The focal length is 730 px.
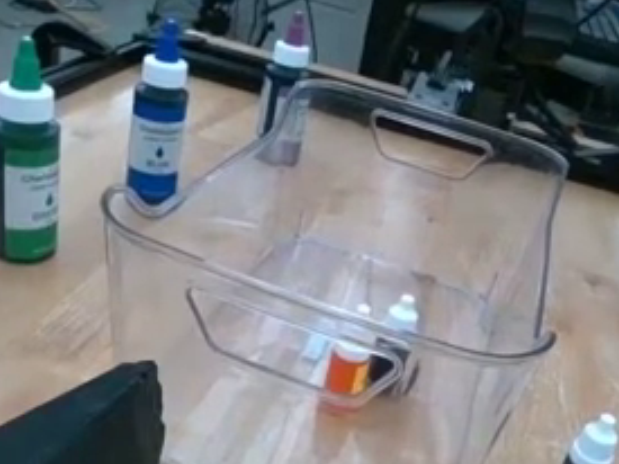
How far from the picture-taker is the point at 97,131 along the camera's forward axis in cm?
57.4

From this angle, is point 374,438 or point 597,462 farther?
point 597,462

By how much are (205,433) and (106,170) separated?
11.08 inches

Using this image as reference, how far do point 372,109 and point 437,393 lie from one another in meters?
0.242

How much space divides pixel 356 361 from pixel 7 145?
0.225m

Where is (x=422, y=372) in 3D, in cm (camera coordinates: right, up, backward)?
(3.7, -4.6, -23.6)

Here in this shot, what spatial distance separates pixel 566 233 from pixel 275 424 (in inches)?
15.51

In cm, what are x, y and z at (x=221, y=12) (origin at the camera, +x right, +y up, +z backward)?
(-32.0, 81.2, -274.0)

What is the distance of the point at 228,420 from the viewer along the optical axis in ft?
0.904

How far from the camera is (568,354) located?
16.69 inches

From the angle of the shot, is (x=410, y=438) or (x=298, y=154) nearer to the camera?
(x=410, y=438)

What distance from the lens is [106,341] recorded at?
1.155ft

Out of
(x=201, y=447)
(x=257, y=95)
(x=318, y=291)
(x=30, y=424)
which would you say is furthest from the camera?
(x=257, y=95)

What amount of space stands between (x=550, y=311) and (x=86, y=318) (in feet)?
0.939

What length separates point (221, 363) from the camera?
0.264 metres

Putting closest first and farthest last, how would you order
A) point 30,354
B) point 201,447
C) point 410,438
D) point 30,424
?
point 30,424 → point 410,438 → point 201,447 → point 30,354

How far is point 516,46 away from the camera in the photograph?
2.151 ft

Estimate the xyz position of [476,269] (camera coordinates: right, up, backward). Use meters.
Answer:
(0.106, -0.024, -0.457)

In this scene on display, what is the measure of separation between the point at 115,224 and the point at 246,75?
517 millimetres

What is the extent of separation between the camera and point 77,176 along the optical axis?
0.501 meters

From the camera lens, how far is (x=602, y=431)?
29.4 cm

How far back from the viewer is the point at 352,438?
10.24 inches
